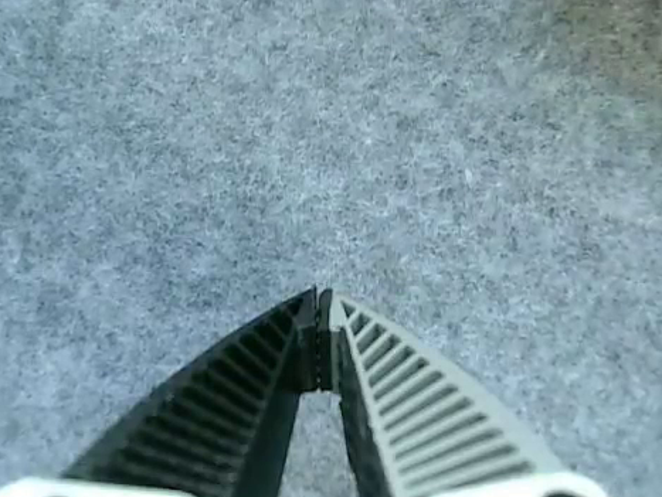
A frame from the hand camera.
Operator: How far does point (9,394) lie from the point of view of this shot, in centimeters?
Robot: approximately 14.5 centimeters
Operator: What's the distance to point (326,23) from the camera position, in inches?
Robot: approximately 5.7 inches
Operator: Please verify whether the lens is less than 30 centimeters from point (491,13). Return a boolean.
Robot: true
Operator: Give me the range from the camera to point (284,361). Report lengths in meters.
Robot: approximately 0.110 meters
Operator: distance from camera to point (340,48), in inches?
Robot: approximately 5.7 inches
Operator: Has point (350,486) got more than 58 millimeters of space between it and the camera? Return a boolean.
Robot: true
